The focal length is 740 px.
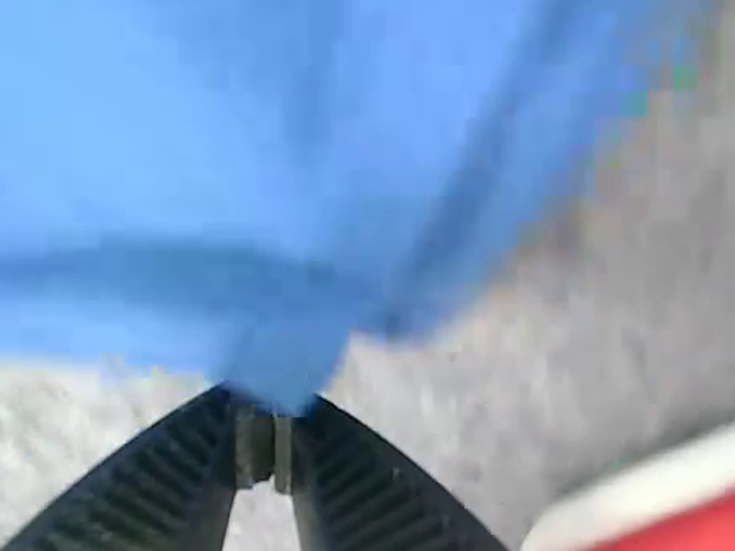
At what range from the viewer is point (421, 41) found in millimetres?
109

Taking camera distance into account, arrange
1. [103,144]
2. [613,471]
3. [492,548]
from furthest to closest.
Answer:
[613,471]
[103,144]
[492,548]

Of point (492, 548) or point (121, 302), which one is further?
point (121, 302)

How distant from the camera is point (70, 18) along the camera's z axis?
112 mm

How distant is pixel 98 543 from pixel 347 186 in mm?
67

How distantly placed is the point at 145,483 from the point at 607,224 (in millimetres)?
90

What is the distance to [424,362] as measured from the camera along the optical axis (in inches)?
6.34

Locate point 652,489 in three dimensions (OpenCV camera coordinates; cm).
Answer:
(6.0, 4.5, 16.4)

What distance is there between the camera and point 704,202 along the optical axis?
0.13m

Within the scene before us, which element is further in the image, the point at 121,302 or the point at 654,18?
the point at 121,302

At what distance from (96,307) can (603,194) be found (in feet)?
0.32

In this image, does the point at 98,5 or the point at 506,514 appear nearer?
the point at 98,5

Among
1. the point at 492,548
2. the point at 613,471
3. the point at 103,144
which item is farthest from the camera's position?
the point at 613,471

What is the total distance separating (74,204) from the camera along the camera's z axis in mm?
132

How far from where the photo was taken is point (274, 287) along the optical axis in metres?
0.14

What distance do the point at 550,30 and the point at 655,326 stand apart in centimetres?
6.9

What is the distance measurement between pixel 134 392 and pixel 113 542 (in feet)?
0.29

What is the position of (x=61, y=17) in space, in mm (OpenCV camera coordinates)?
(-48, -40, 112)

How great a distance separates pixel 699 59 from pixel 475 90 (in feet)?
0.11

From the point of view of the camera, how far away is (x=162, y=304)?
0.14m

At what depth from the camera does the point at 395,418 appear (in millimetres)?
173

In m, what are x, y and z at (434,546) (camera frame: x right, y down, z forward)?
(0.008, 0.033, 0.091)

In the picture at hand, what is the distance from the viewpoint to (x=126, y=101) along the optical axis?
11.9 centimetres
